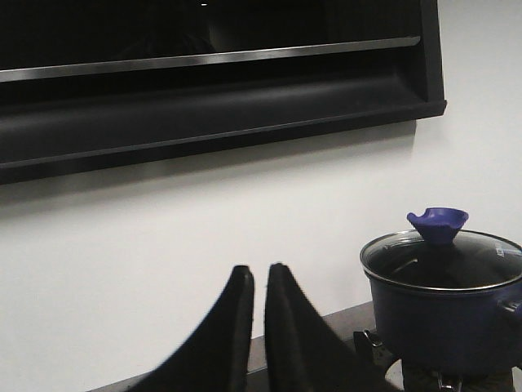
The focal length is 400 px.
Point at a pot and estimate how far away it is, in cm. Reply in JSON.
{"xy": [446, 282], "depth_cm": 37.4}
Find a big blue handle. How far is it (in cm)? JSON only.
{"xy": [439, 224], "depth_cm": 42.3}
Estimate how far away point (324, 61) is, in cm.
60.6
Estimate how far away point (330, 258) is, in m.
0.68
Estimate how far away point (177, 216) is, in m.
0.61
